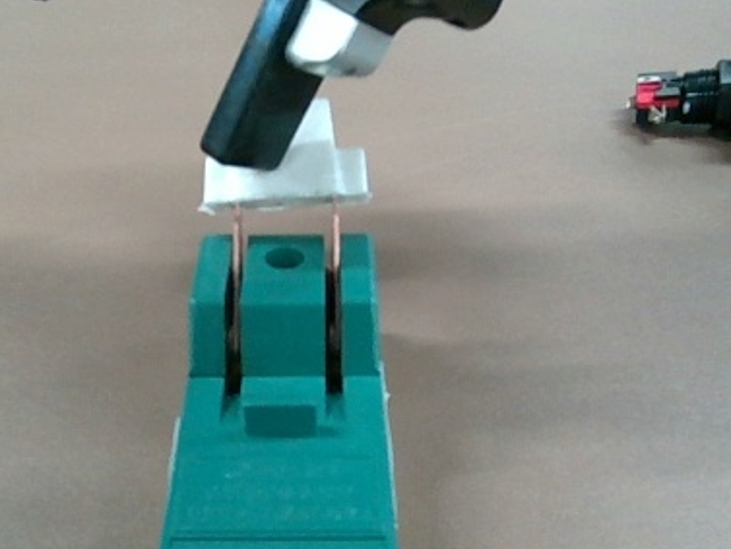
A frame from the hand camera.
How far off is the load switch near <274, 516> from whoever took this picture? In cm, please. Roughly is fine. From the viewpoint of this photo, the load switch near <274, 516> is 13 cm away.
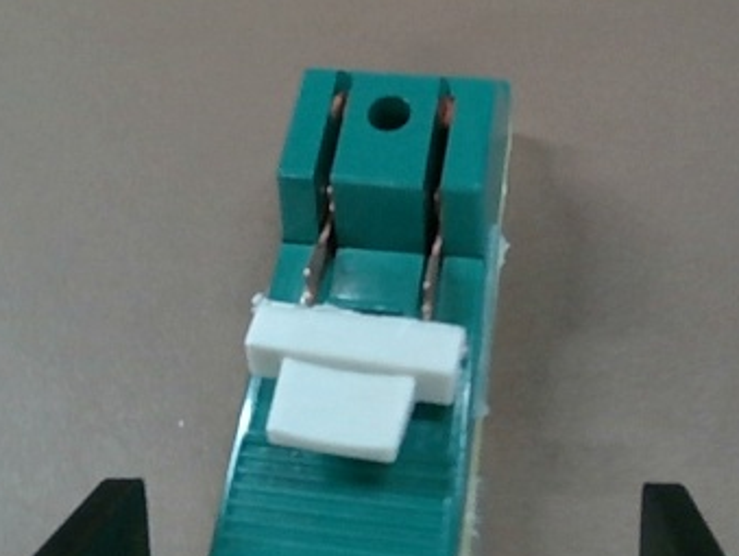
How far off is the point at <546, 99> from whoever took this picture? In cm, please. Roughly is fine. From the viewpoint of this photo, the point at <546, 99> is 22 cm away.
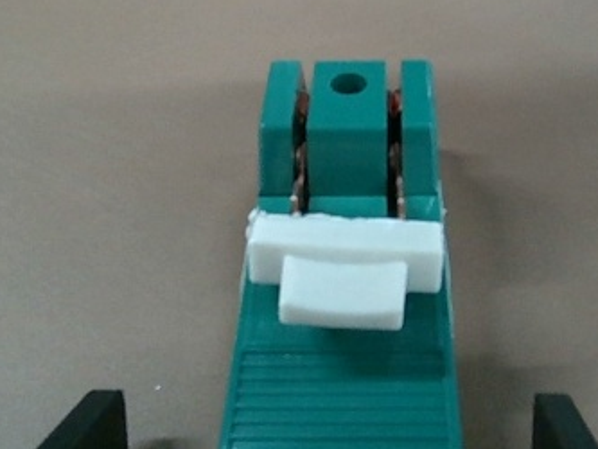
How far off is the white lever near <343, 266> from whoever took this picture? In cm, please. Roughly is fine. From the viewpoint of this photo, the white lever near <343, 266> is 13 cm away.
